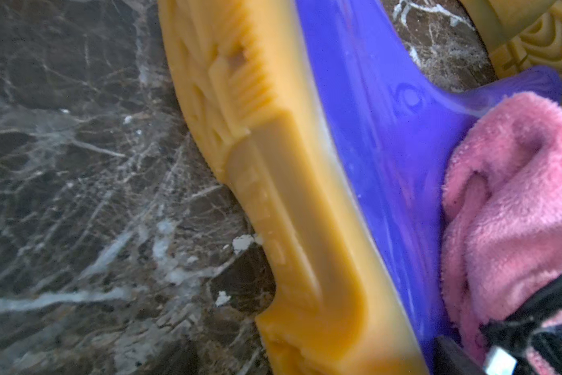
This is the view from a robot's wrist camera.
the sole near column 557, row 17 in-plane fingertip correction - right: 187 mm and up: 113 mm
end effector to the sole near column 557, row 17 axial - 179 mm
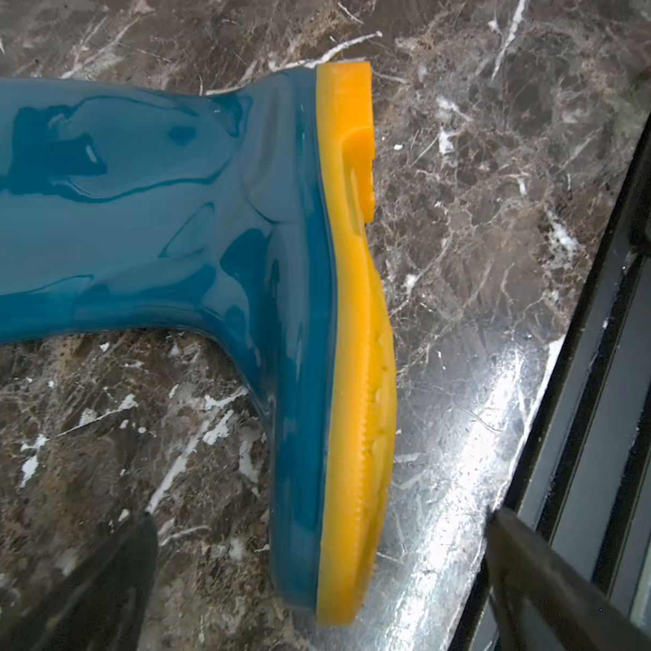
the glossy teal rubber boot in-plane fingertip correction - left: 109 mm and up: 52 mm
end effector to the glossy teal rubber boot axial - 144 mm
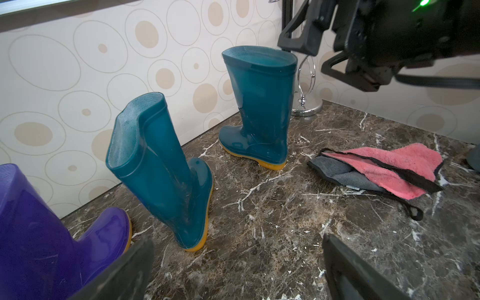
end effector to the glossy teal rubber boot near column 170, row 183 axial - 132 mm
